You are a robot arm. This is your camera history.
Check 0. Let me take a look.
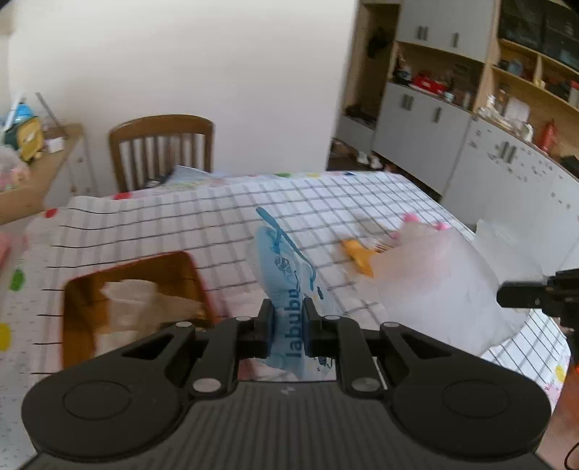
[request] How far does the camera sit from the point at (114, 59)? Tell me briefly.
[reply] Roughly 72.9 centimeters.
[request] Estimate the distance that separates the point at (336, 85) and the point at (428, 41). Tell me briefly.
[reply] About 144.5 centimeters apart.
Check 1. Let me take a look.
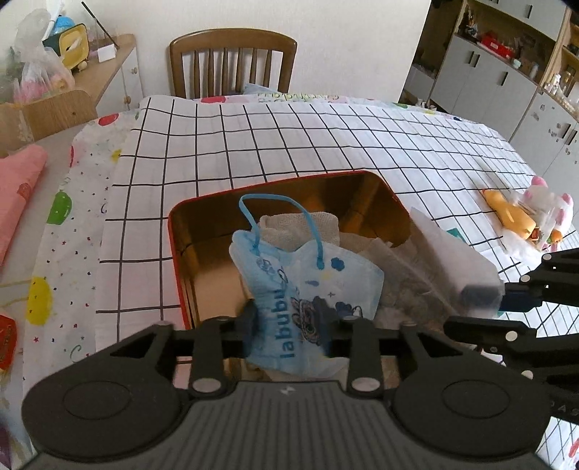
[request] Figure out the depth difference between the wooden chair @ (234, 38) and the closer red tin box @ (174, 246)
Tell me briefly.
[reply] Estimated 57.9 centimeters.
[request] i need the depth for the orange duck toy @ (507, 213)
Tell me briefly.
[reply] Looks like 29.8 centimeters.
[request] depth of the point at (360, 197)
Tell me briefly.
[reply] 25.2 centimeters from the camera.
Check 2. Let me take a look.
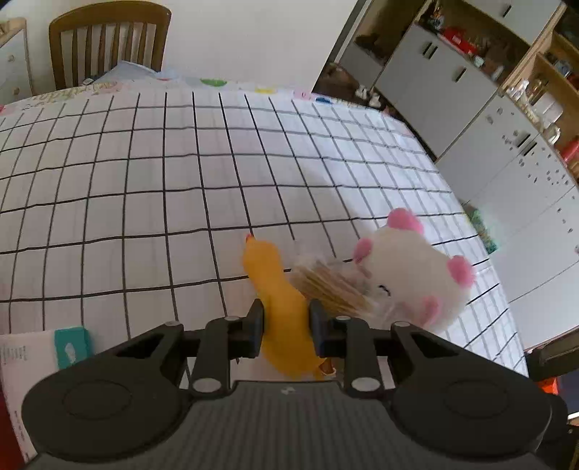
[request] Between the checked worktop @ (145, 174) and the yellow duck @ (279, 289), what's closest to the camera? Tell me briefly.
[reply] The yellow duck is in front.
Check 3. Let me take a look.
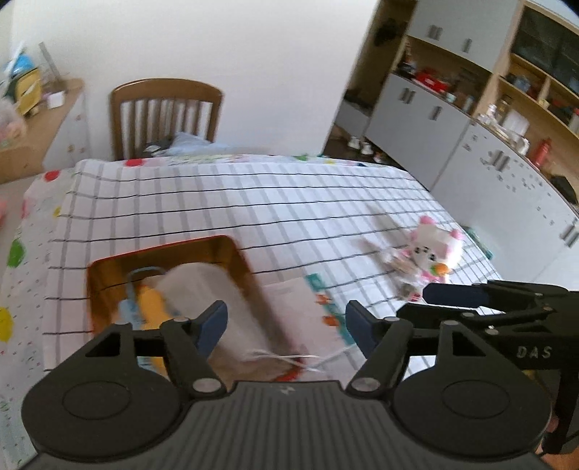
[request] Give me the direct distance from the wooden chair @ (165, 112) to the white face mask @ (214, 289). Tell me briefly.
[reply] About 99.4 centimeters, straight-line.
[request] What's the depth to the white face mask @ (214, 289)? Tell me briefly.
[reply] Somewhere near 26.1 centimeters.
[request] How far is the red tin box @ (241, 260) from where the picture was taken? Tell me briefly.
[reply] It's 31.3 centimeters away.
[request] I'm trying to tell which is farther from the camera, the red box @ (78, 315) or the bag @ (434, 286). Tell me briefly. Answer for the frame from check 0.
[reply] The red box is the farther one.
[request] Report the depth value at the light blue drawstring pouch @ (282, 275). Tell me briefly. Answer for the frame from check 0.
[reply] Around 14.3 centimeters.
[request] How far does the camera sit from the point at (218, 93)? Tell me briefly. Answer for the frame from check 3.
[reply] Estimated at 89.1 centimeters.
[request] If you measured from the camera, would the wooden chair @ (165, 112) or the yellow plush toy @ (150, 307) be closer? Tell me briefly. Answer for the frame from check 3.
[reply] The yellow plush toy is closer.
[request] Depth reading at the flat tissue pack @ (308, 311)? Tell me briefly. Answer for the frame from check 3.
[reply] 32.4 centimeters, roughly.
